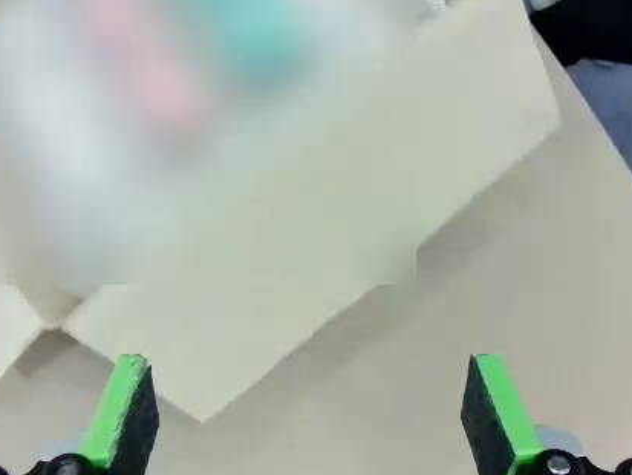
1. Tell me the distance from the viewpoint to the point at (x=540, y=175). In inches, please.
16.3 inches
2. What's the depth to the point at (x=390, y=150)? In inches, please.
12.8 inches
3. Quick one: how much further out is the point at (x=594, y=420) than the point at (x=5, y=140)? In inches, please.
2.6 inches
4. Measured from the camera, is the point at (x=436, y=388) farther than the point at (x=299, y=195)?
Yes
5. Tell me how far into the scene the point at (x=436, y=222) sits, measured from the camera. In inches, please.
14.5 inches
